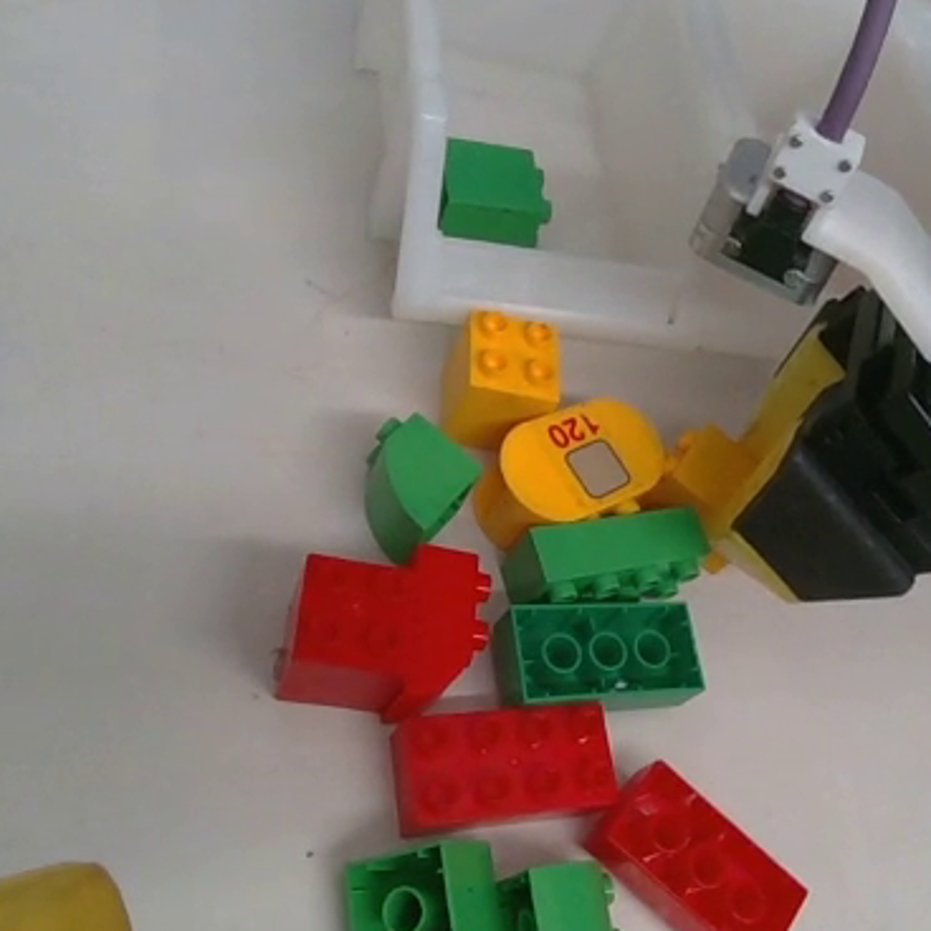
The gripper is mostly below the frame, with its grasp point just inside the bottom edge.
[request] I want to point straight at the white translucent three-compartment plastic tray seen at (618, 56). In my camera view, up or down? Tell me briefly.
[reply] The answer is up.
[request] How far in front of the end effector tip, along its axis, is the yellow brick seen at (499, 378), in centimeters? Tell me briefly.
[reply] 24.8 cm in the pointing direction.
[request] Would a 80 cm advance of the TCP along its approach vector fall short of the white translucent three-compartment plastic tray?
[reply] No.
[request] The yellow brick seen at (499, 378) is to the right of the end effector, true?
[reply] No.
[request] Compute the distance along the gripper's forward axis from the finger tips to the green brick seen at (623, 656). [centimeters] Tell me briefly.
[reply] That'd be 20.4 cm.
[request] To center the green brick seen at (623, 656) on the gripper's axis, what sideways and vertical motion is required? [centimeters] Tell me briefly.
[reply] You'd move 0.3 cm to the right and 9.9 cm down.
